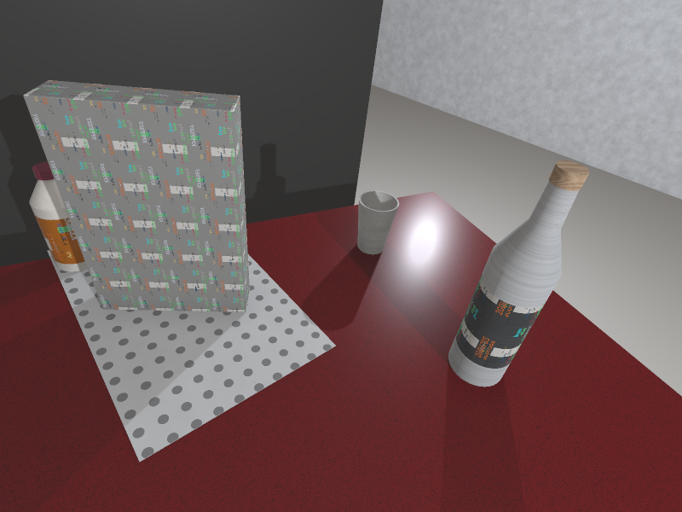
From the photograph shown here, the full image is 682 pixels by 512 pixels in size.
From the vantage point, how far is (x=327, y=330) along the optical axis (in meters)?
0.591

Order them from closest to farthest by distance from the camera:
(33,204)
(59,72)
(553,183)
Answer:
1. (553,183)
2. (33,204)
3. (59,72)

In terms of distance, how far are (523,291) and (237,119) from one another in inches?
14.19

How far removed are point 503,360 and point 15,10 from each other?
987 millimetres

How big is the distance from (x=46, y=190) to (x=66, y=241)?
78mm

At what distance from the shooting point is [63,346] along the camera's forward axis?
20.65 inches

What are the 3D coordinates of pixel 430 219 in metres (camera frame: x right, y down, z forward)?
(0.187, -0.076, 0.857)

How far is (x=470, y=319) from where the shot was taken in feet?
1.665

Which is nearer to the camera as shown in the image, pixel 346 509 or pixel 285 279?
pixel 346 509

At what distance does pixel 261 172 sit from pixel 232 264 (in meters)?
0.644

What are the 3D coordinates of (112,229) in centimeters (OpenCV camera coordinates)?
(-27.8, -3.2, 49.6)

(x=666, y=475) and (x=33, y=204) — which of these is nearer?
(x=666, y=475)

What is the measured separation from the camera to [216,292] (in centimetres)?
57.1

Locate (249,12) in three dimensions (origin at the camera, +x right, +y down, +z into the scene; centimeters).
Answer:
(-19.9, -52.9, 88.6)

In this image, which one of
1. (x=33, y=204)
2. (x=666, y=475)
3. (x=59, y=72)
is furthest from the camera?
(x=59, y=72)

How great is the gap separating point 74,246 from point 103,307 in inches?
4.37

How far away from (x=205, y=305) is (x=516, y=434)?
0.442 meters

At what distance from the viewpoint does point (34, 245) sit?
980 millimetres

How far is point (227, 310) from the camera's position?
59.5cm

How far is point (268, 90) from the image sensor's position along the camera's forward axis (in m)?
1.005

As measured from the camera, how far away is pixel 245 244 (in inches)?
21.92

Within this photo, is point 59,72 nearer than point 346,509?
No

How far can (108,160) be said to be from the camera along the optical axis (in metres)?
0.440
